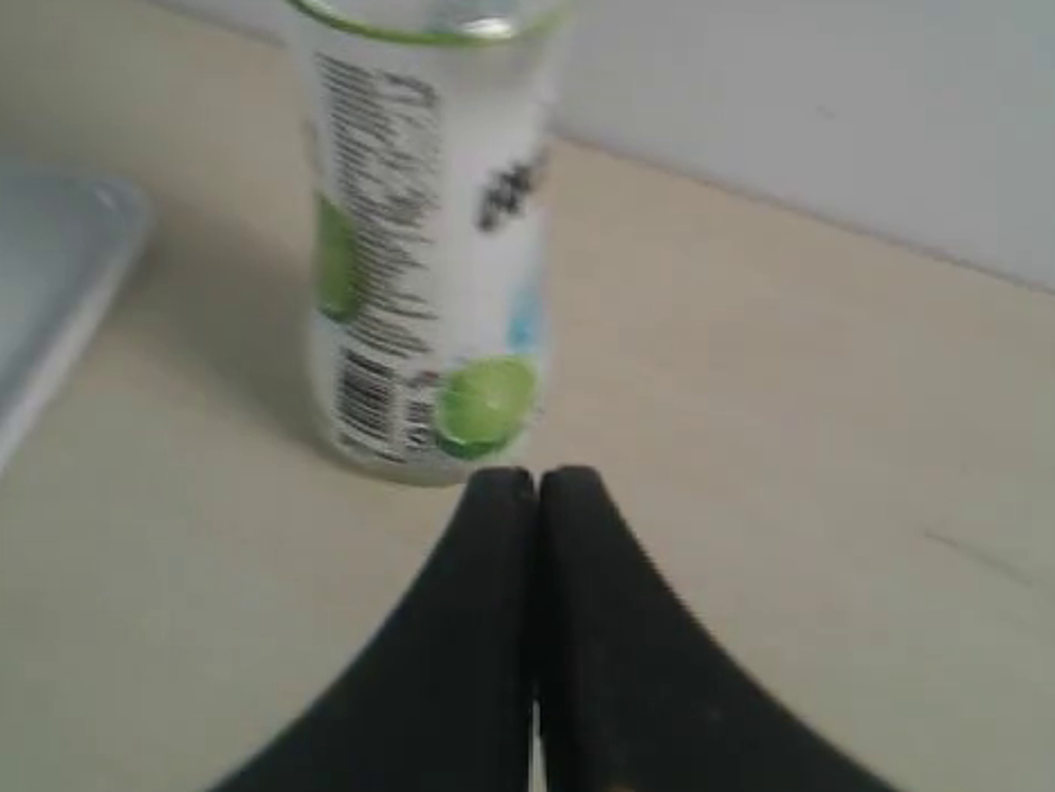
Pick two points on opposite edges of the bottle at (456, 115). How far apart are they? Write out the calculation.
Physical size ≈ 5.6 cm
Edges: (309, 115), (549, 115)
Size in pixels = 549 − 309 = 240 px
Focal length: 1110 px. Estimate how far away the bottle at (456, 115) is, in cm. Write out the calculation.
Distance from the camera = focal length × physical size / size in pixels = 1110 × 5.6 / 240 = 25.9 cm
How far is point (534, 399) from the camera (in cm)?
32.1
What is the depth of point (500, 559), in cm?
8.9
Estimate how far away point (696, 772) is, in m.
0.062
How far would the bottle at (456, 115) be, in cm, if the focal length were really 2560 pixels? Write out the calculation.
Distance from the camera = focal length × physical size / size in pixels = 2560 × 5.6 / 240 = 59.7 cm
